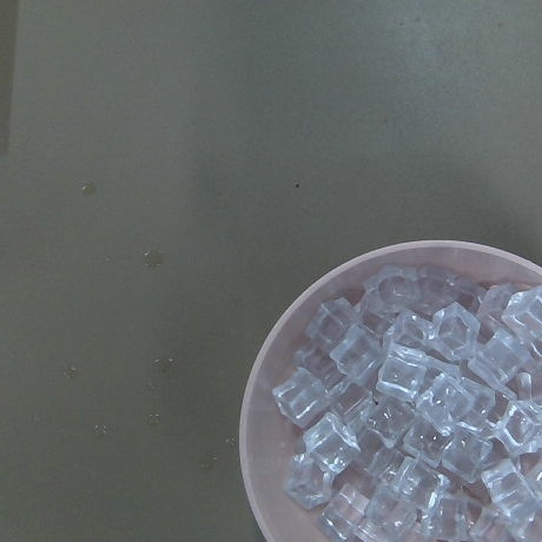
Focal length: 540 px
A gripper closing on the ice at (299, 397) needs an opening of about 3 centimeters.
